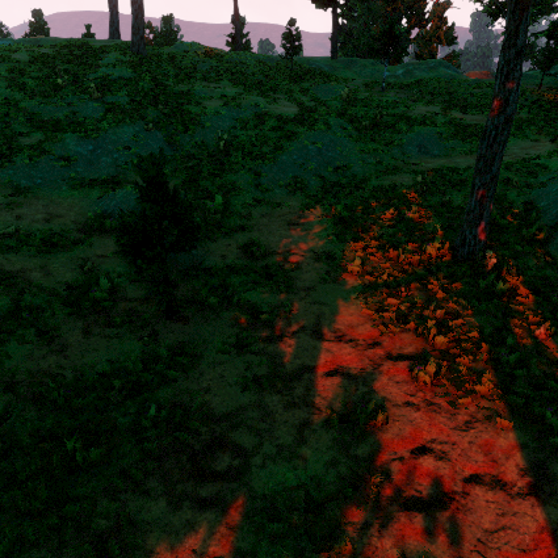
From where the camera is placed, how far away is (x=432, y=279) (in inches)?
414

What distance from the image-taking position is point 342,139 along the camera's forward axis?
18511 mm

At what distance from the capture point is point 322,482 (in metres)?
6.32

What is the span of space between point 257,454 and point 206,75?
28.9 m

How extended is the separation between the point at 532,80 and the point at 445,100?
11.6 metres

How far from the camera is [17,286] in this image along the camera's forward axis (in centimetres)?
1006

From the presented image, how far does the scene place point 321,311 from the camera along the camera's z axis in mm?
9832

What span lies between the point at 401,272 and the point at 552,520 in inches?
246

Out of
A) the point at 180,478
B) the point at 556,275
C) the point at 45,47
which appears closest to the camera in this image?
the point at 180,478

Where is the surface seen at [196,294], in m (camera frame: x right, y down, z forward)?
(-1.93, 0.34, 10.31)

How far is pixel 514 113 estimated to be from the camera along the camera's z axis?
9166 mm

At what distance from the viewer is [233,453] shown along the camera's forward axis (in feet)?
22.1

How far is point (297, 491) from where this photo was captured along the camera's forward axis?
20.4 ft

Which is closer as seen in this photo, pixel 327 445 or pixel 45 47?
pixel 327 445

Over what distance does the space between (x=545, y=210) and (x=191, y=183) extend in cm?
1205

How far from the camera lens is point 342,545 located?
5.53 meters

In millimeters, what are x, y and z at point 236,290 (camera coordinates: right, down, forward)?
(-987, 260, 10545)

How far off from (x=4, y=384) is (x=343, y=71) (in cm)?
3809

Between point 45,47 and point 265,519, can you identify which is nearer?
point 265,519

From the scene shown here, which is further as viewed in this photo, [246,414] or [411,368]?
[411,368]

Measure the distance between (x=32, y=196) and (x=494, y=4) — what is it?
4501 cm

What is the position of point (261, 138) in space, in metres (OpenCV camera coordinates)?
(-0.69, -6.26, 18.34)

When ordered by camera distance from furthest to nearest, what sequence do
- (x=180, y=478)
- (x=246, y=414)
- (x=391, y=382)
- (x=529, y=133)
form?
(x=529, y=133) > (x=391, y=382) > (x=246, y=414) > (x=180, y=478)
